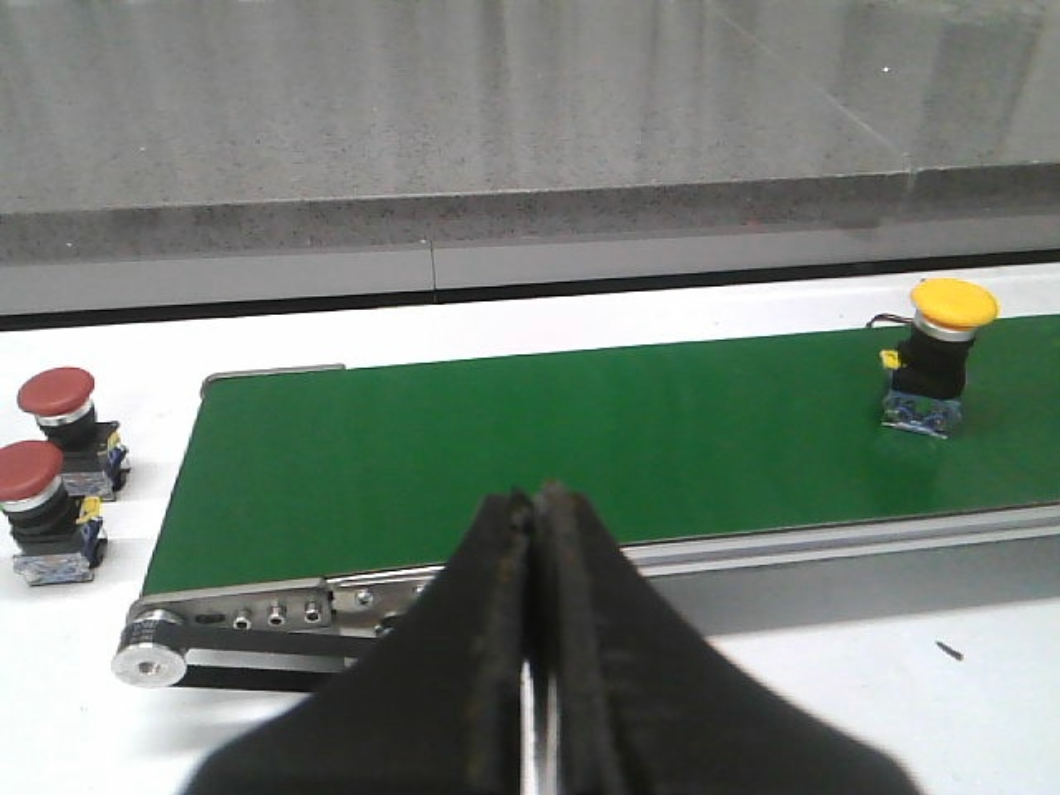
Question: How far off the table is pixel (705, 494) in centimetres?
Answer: 7.0 cm.

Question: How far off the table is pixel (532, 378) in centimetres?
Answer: 6.8 cm.

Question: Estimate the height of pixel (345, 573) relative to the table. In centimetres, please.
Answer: 6.9 cm.

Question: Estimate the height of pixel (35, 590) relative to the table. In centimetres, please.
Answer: 0.0 cm.

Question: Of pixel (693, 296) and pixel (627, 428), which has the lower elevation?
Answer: Pixel (693, 296).

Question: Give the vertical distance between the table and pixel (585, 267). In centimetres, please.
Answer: 1.9 cm.

